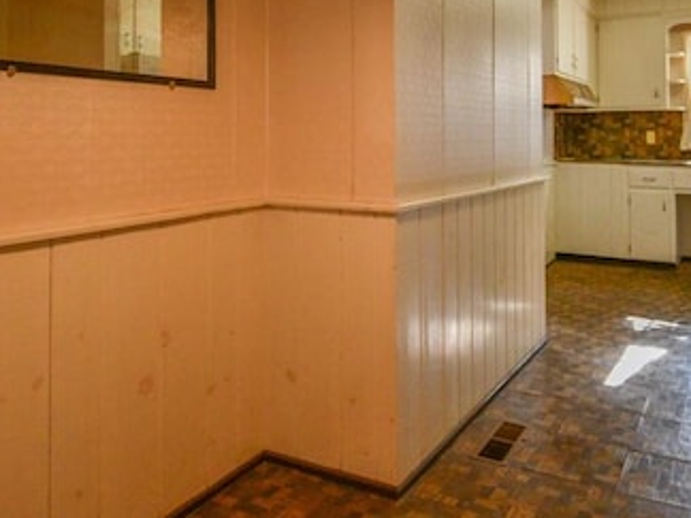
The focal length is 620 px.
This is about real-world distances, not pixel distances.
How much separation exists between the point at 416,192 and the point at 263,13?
843 mm

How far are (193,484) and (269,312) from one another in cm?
61

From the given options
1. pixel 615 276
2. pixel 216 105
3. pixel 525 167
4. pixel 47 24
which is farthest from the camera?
pixel 615 276

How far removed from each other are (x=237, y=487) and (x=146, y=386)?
0.56 metres

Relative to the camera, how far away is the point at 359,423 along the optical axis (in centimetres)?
217

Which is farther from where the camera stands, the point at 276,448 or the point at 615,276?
the point at 615,276

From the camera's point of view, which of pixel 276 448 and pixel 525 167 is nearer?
pixel 276 448

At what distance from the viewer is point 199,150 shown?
2.01m

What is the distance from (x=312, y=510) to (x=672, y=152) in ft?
17.5

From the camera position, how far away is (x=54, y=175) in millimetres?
1615

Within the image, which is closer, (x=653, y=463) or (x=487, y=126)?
(x=653, y=463)

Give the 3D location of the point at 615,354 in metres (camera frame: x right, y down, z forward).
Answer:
(1.49, 0.52, 3.30)

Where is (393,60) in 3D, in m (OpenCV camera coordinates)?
(0.16, -0.64, 1.93)

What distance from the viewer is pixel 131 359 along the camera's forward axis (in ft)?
6.13

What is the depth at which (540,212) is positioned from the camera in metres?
3.41

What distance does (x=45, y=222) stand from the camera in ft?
5.30

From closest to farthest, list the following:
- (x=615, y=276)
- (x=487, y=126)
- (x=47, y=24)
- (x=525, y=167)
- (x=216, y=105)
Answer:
(x=47, y=24) → (x=216, y=105) → (x=487, y=126) → (x=525, y=167) → (x=615, y=276)

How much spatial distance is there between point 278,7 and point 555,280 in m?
3.70

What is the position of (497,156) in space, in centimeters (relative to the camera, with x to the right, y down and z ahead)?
(72, -48, 278)

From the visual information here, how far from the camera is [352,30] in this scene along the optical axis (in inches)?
78.7

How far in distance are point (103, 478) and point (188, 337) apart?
443mm

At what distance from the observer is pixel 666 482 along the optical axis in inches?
82.9

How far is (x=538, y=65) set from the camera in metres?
3.26
